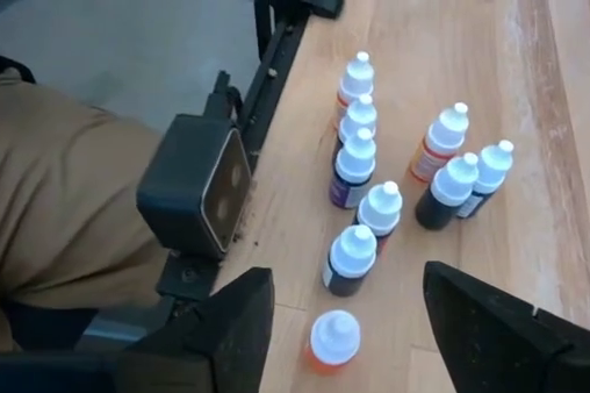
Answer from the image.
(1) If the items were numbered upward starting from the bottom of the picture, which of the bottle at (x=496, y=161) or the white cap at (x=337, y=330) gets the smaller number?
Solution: The white cap
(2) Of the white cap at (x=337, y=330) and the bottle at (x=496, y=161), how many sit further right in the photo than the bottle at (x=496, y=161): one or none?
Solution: None
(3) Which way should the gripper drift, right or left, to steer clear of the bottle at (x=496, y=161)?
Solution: Left
